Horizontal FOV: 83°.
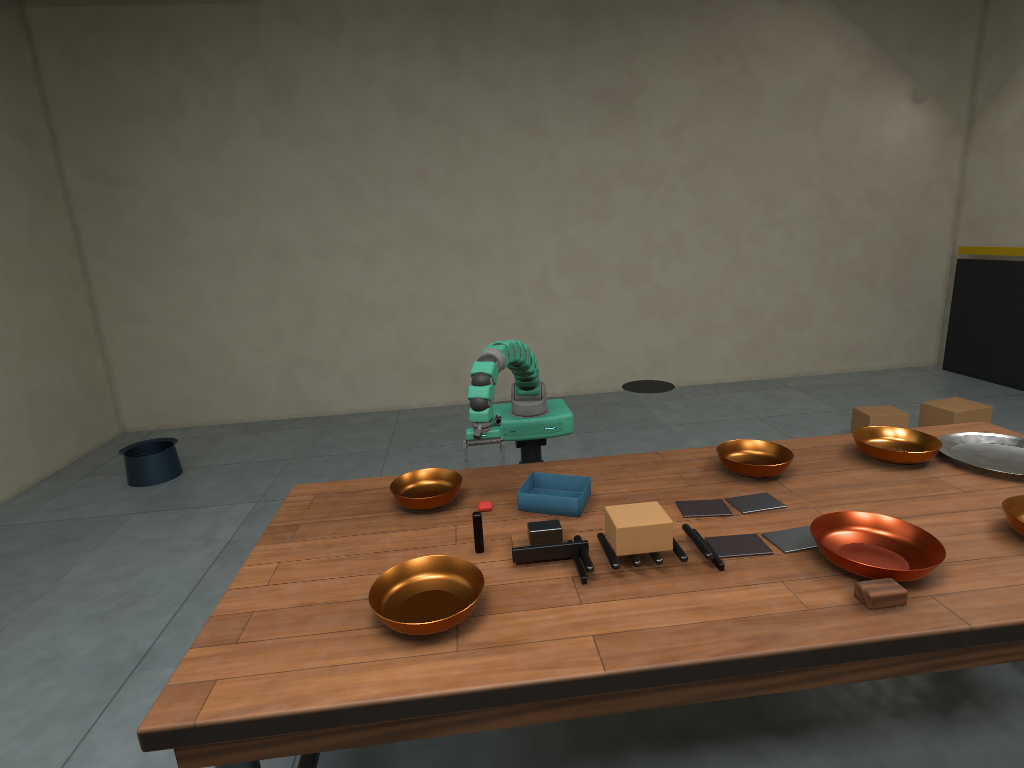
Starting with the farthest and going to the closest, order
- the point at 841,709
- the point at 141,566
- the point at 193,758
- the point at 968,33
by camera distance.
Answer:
the point at 968,33 → the point at 141,566 → the point at 841,709 → the point at 193,758

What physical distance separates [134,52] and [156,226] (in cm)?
152.7

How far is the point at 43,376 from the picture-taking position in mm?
4965

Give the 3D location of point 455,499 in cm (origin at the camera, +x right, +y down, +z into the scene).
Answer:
(-20.5, 42.0, 208.6)

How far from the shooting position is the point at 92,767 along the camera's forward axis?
2078 millimetres

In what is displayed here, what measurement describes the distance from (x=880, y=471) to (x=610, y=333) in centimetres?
429.9

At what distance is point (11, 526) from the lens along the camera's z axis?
13.211 ft

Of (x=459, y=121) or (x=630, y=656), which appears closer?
(x=630, y=656)

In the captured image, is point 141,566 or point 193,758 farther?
point 141,566

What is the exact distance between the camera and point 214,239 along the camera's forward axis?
223.29 inches

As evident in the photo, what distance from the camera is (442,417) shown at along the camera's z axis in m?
5.915

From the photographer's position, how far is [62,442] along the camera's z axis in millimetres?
5132

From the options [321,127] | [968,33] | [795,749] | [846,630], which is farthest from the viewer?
[968,33]

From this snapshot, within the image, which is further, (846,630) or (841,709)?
(841,709)

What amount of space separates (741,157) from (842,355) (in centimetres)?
257.7

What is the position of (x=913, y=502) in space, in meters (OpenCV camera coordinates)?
(1.310, 0.387, 1.871)

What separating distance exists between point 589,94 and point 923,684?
5.384 m

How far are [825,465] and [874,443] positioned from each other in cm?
31.3

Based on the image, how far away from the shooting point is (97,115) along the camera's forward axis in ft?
17.424

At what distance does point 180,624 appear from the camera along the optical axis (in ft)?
9.356

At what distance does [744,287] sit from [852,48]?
100.78 inches

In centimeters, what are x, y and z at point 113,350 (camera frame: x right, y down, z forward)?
(-405.3, -34.1, 583.3)

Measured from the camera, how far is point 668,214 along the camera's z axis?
6055 mm
